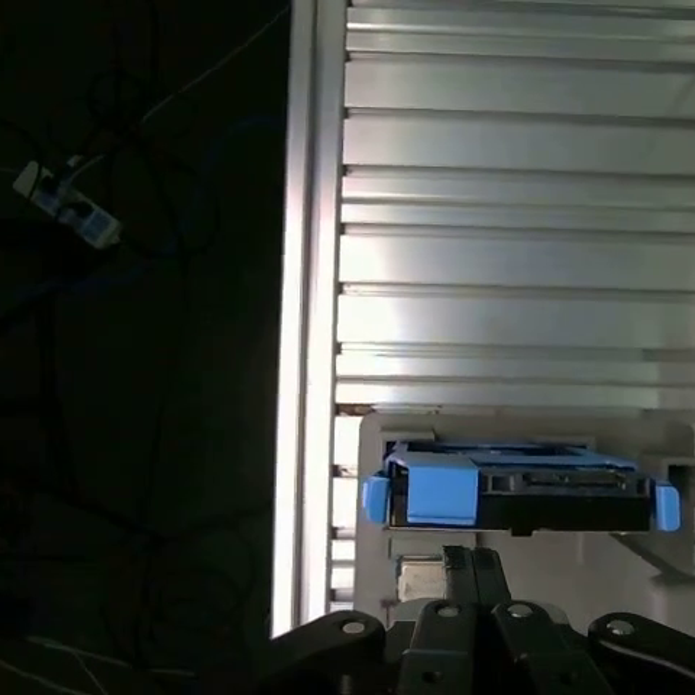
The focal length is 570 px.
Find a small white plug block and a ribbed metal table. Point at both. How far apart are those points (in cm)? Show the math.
Small white plug block: at (64, 203), depth ≈ 117.8 cm
Ribbed metal table: at (578, 217), depth ≈ 38.4 cm
Gap across the image ≈ 89.2 cm
Depth gap = 117.8 − 38.4 = 79.4 cm
Straight-line distance = √(gap across the image² + depth gap²) = √(89.2² + 79.4²) = 119.4 cm
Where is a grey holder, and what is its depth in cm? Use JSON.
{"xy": [406, 436], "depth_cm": 33.5}
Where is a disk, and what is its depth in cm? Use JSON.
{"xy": [527, 491], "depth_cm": 21.8}
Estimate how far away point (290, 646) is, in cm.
10.0
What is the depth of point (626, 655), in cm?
10.1
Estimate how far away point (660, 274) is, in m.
0.383
